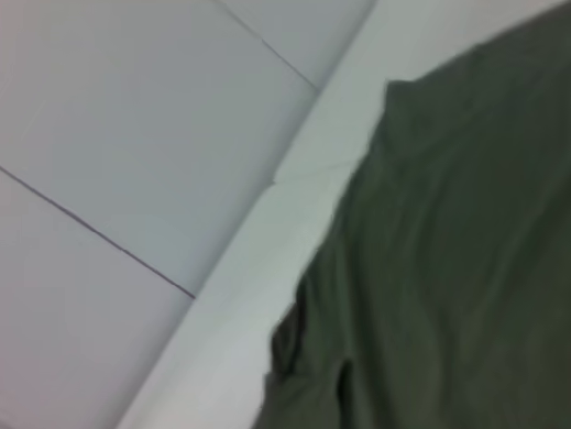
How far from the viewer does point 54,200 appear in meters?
0.901

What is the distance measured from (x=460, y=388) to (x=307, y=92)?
0.731m

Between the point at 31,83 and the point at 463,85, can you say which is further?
the point at 31,83

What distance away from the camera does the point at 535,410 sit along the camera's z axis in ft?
1.213

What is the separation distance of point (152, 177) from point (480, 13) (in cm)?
49.4

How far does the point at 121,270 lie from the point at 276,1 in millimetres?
490

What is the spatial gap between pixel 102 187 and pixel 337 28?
1.558 ft

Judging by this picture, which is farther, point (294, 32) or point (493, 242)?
point (294, 32)

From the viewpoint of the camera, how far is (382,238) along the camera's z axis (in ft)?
2.017

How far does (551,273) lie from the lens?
422 millimetres

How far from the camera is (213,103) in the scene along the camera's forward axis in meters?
1.011

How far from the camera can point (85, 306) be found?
36.06 inches

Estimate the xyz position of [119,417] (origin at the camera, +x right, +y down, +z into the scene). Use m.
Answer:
(-0.229, 0.280, 0.926)

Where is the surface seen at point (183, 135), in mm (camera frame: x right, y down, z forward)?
(-153, -118, 988)

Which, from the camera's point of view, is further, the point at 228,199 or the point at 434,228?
the point at 228,199

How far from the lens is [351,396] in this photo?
494 mm

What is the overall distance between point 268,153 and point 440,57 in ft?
1.170

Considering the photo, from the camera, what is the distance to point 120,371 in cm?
93.5

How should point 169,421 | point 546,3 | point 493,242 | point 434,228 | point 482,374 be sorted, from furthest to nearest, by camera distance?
point 169,421
point 546,3
point 434,228
point 493,242
point 482,374

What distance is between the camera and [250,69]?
1.041 meters

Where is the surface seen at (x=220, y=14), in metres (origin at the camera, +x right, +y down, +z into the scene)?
(-0.100, -0.308, 1.022)

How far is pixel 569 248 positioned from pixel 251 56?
0.713 m

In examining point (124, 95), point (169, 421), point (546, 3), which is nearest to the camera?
point (546, 3)
